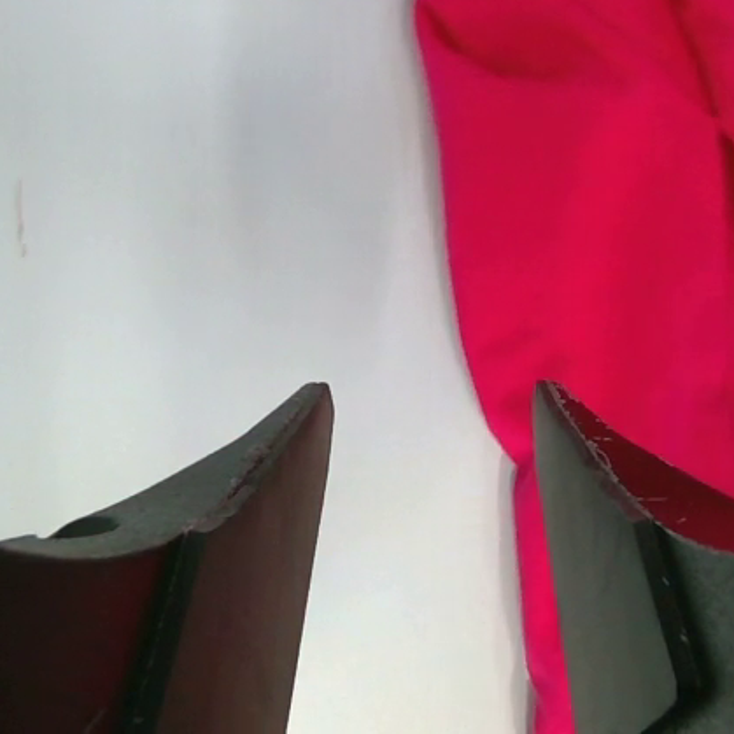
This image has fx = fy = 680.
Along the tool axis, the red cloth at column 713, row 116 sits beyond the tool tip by 10 centimeters.
